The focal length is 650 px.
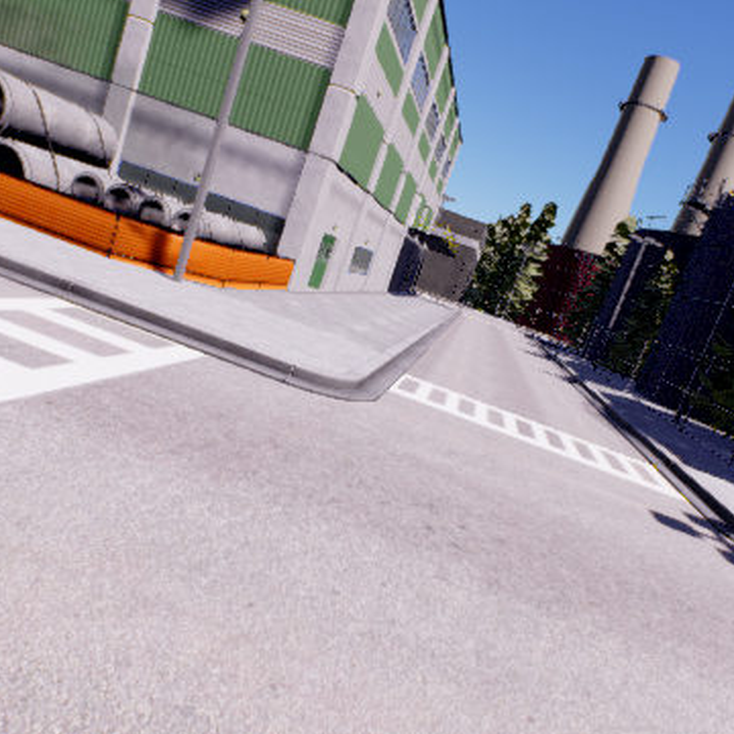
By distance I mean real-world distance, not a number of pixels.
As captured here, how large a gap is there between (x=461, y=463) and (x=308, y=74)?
19194 mm

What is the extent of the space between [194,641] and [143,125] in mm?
25355

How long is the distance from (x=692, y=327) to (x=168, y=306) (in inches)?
1215

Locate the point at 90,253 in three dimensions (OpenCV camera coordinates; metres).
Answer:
(-6.60, -2.68, 16.17)

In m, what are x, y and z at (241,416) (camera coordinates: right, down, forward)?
(-1.60, 0.67, 8.52)

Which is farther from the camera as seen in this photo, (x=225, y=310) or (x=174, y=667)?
(x=225, y=310)

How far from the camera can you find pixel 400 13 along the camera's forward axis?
27.5 meters

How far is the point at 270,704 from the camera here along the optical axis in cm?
360

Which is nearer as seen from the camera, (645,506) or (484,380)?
(645,506)

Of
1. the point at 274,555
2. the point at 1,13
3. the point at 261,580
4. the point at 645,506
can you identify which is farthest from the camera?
the point at 1,13

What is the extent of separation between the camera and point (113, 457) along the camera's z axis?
6.07 metres

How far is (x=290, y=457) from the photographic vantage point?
7.63m

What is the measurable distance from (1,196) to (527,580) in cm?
1614

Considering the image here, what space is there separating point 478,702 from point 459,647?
23.7 inches

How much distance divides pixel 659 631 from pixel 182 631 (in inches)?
186

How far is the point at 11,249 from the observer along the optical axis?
1308 centimetres

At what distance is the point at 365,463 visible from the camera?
8.33 m

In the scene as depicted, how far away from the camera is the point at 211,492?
6024 mm

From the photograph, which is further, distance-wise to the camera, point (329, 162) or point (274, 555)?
point (329, 162)

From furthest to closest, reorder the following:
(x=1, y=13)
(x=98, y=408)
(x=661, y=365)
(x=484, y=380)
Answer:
1. (x=661, y=365)
2. (x=1, y=13)
3. (x=484, y=380)
4. (x=98, y=408)

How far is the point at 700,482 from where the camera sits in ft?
45.3

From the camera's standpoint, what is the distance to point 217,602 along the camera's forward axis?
14.4ft

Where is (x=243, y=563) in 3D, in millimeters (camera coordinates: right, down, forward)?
(-929, 1513, 4980)
